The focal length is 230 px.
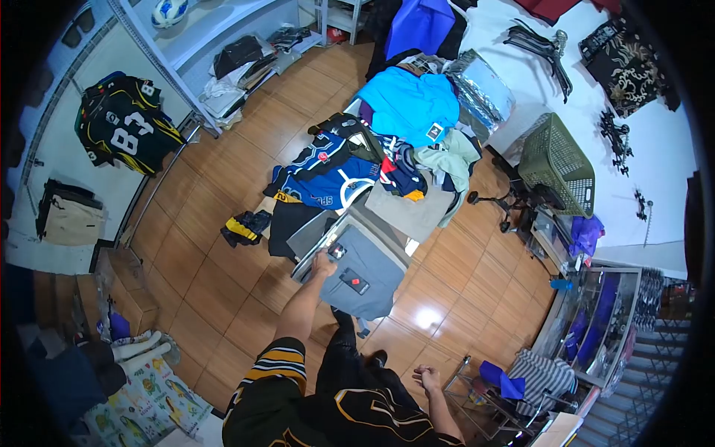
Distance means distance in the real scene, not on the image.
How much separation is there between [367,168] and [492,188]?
3.773 ft

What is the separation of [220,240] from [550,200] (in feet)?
6.563

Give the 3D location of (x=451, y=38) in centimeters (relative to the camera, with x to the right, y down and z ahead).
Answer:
(48.5, -94.1, 74.8)

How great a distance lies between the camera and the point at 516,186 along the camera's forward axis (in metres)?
1.188

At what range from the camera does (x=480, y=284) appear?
1467 mm

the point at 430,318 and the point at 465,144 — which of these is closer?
the point at 465,144

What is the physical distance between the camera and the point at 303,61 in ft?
4.838

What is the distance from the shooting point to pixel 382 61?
3.301ft

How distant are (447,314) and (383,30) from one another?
1766 mm

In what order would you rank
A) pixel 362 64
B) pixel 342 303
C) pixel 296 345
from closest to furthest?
1. pixel 296 345
2. pixel 342 303
3. pixel 362 64

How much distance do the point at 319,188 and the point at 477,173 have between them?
4.474 feet

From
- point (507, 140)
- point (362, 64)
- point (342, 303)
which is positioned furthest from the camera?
point (362, 64)

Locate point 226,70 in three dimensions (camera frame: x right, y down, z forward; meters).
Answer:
(-0.828, -1.038, 1.053)

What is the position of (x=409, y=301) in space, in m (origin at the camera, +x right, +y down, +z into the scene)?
(0.375, 0.489, 1.452)

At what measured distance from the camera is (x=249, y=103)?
1.428 m

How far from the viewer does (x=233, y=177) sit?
1.362 metres

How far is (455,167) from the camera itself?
0.881 meters

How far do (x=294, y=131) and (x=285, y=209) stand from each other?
81.5 centimetres

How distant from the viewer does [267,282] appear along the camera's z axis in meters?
1.363

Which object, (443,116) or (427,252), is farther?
(427,252)

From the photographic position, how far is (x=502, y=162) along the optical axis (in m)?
1.392

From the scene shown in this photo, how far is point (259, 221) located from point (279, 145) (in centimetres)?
79.3

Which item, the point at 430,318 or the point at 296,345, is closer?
the point at 296,345
